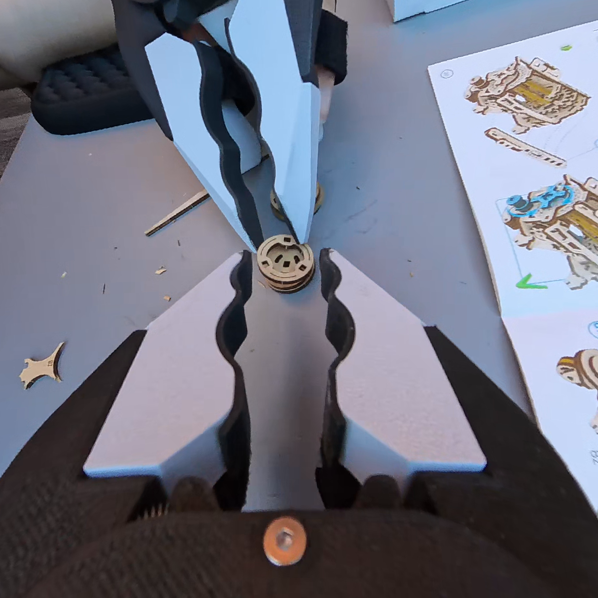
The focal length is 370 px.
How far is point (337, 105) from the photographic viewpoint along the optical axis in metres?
0.216

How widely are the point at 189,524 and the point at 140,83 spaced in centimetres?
17.9

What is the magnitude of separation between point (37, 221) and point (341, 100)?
0.715ft

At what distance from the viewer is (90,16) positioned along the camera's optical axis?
25.9 centimetres

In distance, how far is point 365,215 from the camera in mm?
181

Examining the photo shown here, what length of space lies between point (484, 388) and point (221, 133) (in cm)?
14.8

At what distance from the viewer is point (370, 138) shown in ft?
0.654

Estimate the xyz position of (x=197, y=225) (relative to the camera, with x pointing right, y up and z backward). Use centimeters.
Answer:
(-5.8, 4.3, -20.8)

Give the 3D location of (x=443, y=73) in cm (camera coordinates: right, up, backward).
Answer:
(8.1, 12.7, -20.3)

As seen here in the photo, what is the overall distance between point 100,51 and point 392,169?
0.265 m

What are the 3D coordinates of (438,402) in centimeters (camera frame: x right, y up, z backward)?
(2.8, -2.1, -7.6)

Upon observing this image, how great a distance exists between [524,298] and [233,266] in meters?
0.112

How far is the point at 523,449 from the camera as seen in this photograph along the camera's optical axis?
6.8 centimetres

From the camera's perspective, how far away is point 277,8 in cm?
13.2

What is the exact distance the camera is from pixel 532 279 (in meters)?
0.145

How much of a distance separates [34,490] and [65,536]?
0.011m

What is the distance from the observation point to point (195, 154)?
0.162m

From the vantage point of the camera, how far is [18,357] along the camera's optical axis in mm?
204
